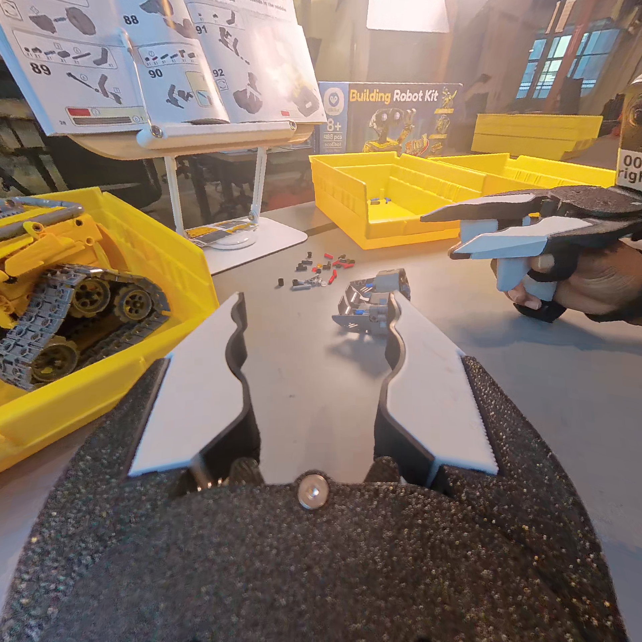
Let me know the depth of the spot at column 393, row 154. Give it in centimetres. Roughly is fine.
62 cm
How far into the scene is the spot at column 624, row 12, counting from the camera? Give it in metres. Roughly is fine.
3.80 m
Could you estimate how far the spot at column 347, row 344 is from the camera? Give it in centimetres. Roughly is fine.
27 cm
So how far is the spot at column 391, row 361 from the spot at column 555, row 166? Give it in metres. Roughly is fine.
0.67 m
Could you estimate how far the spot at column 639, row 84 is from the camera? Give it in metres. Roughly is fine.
0.19 m
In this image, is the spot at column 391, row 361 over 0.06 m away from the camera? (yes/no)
yes
